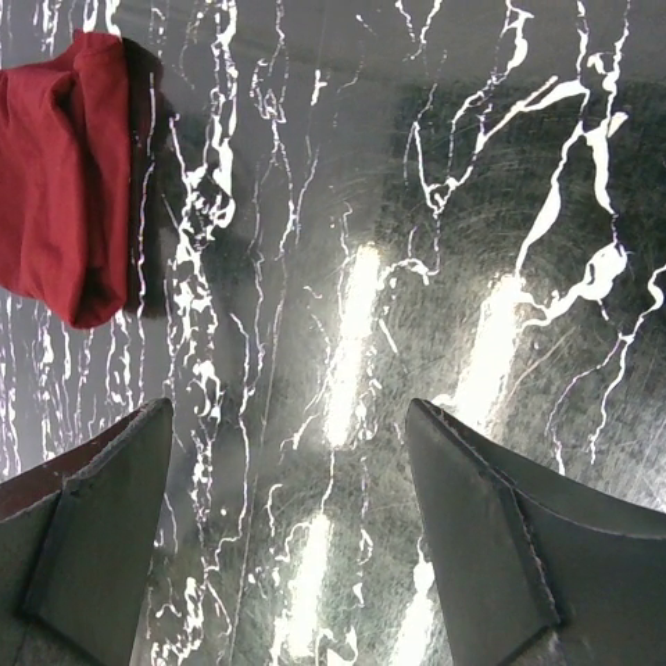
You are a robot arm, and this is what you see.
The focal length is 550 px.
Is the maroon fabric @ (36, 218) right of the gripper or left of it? Left
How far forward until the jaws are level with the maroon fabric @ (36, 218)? Roughly 30.3 centimeters
